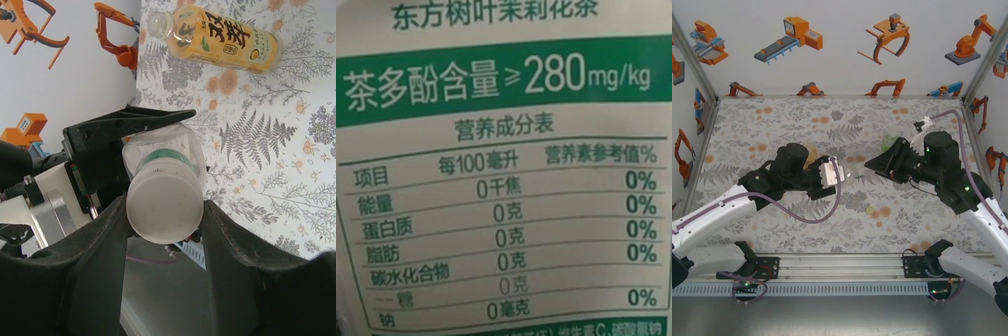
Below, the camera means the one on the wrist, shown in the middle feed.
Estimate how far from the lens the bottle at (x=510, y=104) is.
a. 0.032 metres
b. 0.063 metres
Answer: b.
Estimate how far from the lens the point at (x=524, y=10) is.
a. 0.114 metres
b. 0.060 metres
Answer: b.
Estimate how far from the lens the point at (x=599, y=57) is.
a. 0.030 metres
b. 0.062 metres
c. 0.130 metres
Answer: b.
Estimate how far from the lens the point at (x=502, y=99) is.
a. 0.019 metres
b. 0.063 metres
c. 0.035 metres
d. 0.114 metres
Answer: b.
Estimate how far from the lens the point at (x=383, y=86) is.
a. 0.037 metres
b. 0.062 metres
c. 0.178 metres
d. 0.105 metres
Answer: b.
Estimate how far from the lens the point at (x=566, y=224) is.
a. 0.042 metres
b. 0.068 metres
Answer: b.
